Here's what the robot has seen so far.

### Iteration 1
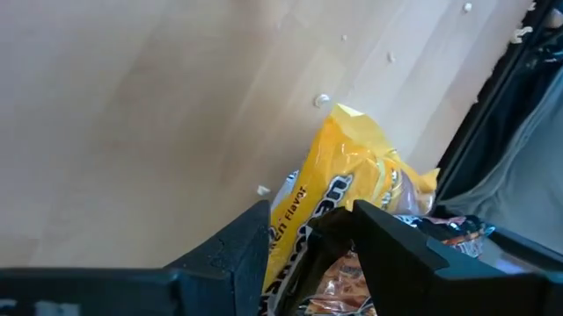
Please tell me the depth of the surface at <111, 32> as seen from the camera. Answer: The surface at <111, 32> sits about 0.102 meters away.

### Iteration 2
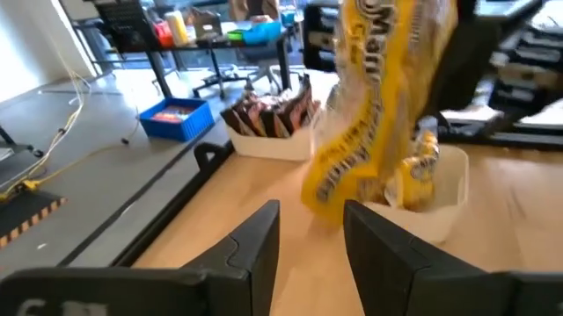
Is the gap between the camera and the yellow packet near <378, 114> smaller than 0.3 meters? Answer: yes
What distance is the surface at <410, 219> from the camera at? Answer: It's about 0.380 meters away.
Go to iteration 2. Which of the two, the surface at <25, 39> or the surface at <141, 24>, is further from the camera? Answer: I'd go with the surface at <25, 39>.
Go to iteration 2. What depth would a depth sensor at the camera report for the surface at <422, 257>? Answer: Close to 0.063 meters.
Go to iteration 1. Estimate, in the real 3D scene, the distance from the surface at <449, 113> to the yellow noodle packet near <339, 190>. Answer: I'd say 0.180 meters.
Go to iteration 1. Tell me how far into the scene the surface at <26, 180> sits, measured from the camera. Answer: Estimated at 0.104 meters.
